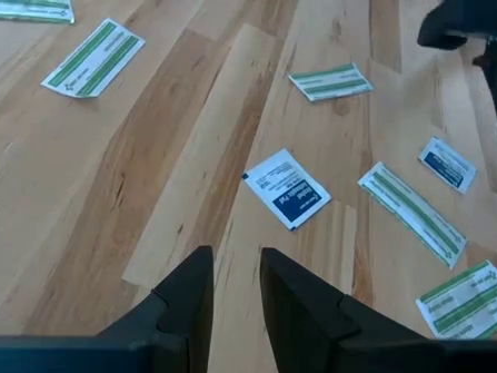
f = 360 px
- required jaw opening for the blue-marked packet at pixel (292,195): 0.05 m
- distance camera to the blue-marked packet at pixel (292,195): 0.25 m
